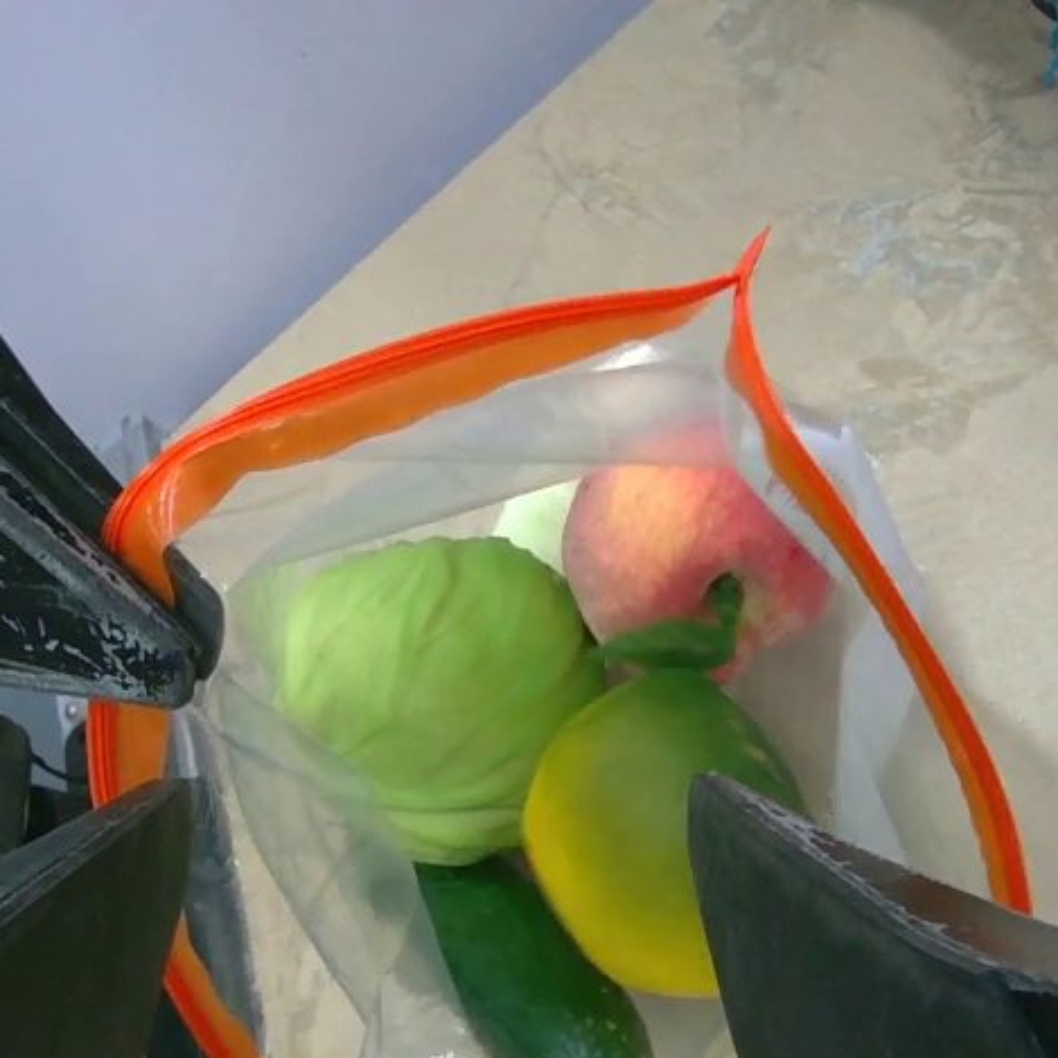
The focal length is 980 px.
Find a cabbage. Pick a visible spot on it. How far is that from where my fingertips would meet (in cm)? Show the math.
Where the fingertips would meet: at (430, 795), depth ≈ 14.6 cm
Cabbage: at (438, 648), depth ≈ 25.3 cm
Forward = object depth - fingertip depth = 25.3 - 14.6 = 10.7 cm
Right of the fingertips ≈ 0.0 cm
Down from the fingertips ≈ -1.1 cm
Total distance = √(forward² + right² + down²) = √(10.7² + 0.0² + (-1.1)²) = 10.8 cm
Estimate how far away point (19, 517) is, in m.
0.129
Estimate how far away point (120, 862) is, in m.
0.114
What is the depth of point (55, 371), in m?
0.580
